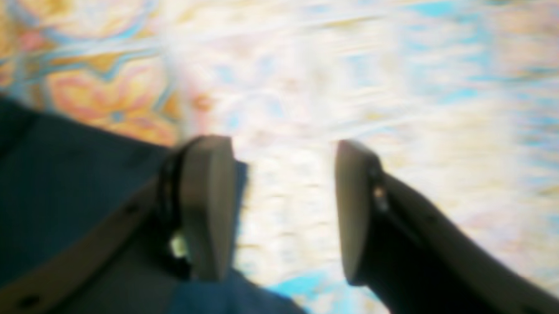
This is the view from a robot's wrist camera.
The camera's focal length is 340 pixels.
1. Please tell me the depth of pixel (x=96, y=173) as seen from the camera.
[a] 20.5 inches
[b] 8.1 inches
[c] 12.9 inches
[b]
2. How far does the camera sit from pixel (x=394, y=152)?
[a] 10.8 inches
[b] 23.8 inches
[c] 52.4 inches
[a]
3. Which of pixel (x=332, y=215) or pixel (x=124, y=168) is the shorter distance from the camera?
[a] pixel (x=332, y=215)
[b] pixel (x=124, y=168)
[b]
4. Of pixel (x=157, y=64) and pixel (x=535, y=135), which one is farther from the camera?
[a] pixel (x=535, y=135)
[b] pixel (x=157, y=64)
[a]
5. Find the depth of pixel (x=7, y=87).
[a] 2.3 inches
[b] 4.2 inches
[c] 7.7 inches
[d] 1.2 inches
[c]
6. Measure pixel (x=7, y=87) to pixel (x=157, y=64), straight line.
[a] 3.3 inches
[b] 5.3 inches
[a]
